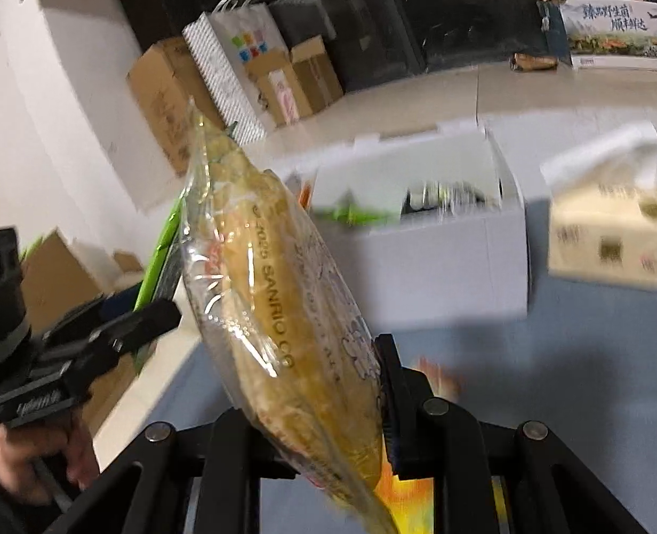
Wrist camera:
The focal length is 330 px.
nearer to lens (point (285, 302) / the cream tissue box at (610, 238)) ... point (285, 302)
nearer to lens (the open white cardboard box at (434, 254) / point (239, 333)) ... point (239, 333)
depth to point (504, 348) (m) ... 0.25
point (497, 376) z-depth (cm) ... 24
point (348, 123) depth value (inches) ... 22
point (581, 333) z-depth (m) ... 0.22
